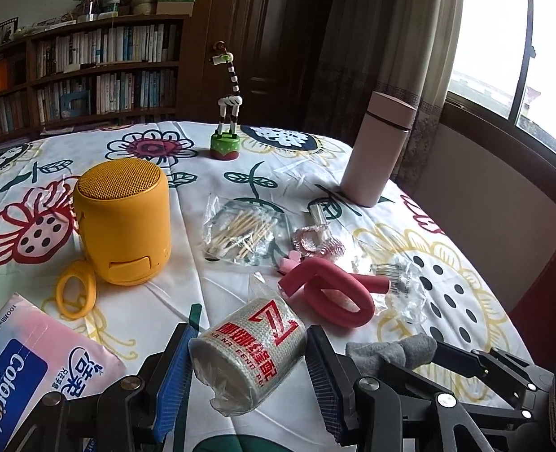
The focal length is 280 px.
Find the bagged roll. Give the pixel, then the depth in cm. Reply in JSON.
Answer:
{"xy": [247, 358], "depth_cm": 9.1}

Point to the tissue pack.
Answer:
[19,385]

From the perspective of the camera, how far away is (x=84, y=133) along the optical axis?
419 mm

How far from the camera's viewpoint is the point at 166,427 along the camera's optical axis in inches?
2.42

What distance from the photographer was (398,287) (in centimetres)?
26.0

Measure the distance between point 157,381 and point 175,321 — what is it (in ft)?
0.377

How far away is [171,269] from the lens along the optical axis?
8.40 inches

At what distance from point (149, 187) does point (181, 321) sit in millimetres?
95

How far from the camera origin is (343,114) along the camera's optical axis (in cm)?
141.9

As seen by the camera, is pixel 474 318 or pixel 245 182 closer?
pixel 474 318

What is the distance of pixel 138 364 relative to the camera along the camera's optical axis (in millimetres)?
142

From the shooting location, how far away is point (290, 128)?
1773mm

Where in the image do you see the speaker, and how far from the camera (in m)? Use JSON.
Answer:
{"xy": [122, 228], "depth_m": 0.153}

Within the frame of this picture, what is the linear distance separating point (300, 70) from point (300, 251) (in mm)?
1690

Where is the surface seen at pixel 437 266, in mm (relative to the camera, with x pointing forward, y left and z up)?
(312, -208, -46)

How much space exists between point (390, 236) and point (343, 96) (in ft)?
4.266

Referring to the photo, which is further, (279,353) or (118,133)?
(118,133)

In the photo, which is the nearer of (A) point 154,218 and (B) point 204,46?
(A) point 154,218

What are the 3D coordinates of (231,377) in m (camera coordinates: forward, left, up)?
(0.089, 0.016, -0.055)

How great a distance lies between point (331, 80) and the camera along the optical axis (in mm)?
1402
